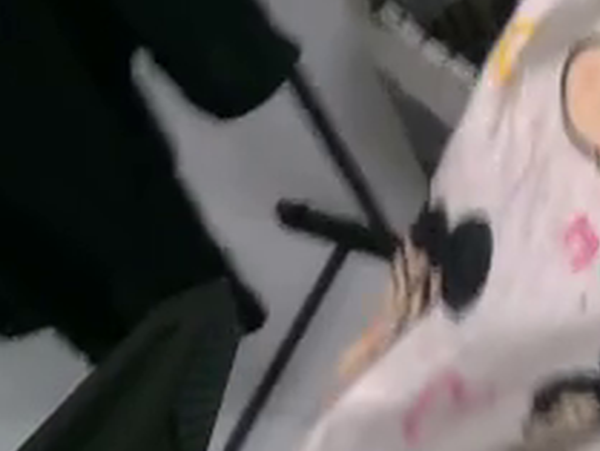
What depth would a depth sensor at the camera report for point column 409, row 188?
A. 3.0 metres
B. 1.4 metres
B. 1.4 metres
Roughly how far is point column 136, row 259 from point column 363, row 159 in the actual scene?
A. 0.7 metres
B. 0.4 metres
A. 0.7 metres
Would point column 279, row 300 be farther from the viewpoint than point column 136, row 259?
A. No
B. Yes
B. Yes
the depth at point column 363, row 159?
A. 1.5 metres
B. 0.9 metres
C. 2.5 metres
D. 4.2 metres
A. 1.5 metres
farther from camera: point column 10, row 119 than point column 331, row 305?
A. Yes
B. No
B. No
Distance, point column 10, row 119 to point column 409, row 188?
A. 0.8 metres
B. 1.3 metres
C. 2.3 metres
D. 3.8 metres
A. 0.8 metres
